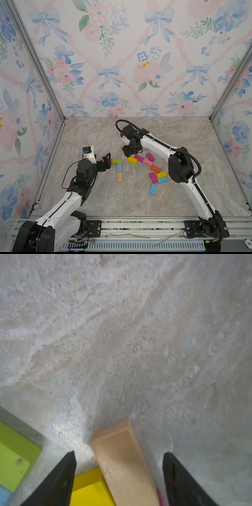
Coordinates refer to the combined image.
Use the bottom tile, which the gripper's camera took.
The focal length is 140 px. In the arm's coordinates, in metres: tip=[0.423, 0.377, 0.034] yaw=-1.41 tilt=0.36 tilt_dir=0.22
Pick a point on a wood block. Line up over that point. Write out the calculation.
Wood block: at (122, 461)
Where the gripper would land: (122, 457)
Offset right in the image: about 0.000 m
Offset up in the image: about -0.003 m
Image right, in the arm's axes = (cos(yaw), sin(yaw)) = (cos(-1.41), sin(-1.41)) = (0.160, -0.987)
Image up, in the arm's axes = (-sin(yaw), cos(yaw)) = (0.987, 0.160)
Move = offset right * image right + offset up * image up = 0.000 * (0.160, -0.987) + (-0.003) * (0.987, 0.160) = (-0.003, 0.000) m
Goal = tip + move = (0.423, 0.377) + (-0.003, 0.000) = (0.420, 0.377) m
Length of the move = sqrt((-0.003)^2 + 0.000^2) = 0.003 m
Lined up before moving (within 0.02 m)? 0.003 < 0.02, so yes
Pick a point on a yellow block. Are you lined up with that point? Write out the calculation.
Yellow block: at (90, 490)
Where the gripper would land: (122, 457)
Offset right in the image: about -0.024 m
Offset up in the image: about -0.027 m
Image right, in the arm's axes = (cos(yaw), sin(yaw)) = (cos(-1.41), sin(-1.41)) = (0.160, -0.987)
Image up, in the arm's axes = (-sin(yaw), cos(yaw)) = (0.987, 0.160)
Move = offset right * image right + offset up * image up = -0.024 * (0.160, -0.987) + (-0.027) * (0.987, 0.160) = (-0.030, 0.019) m
Goal = tip + move = (0.423, 0.377) + (-0.030, 0.019) = (0.393, 0.396) m
Length of the move = sqrt((-0.030)^2 + 0.019^2) = 0.036 m
Lined up (within 0.02 m)? 0.036 >= 0.02, so no
